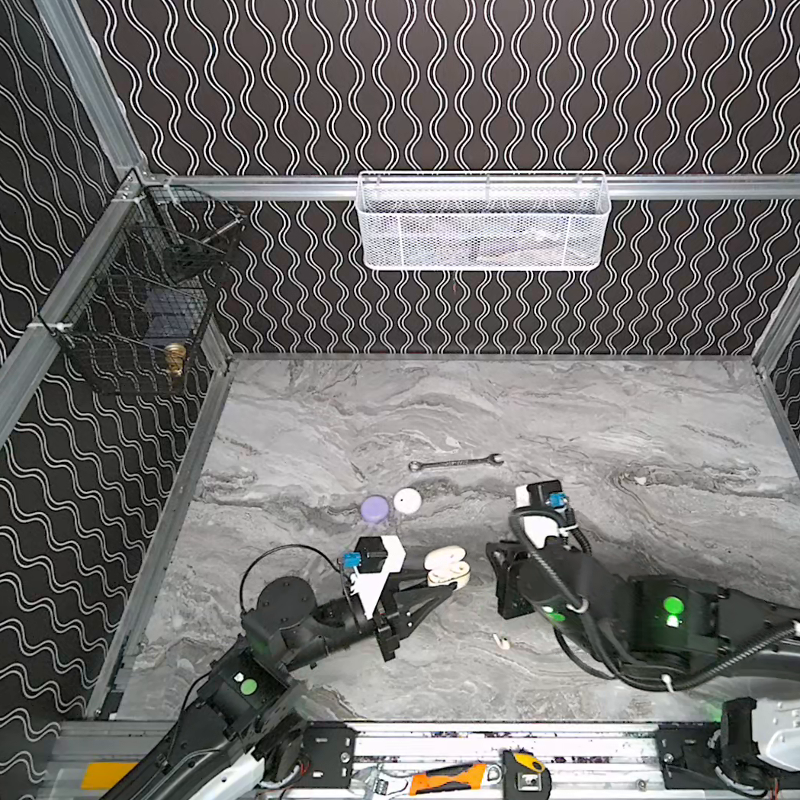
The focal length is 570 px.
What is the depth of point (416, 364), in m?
1.221
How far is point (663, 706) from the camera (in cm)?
80.9
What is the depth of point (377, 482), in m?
1.039
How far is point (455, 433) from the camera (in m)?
1.109
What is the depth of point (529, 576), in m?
0.512
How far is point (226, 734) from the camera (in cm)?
55.2
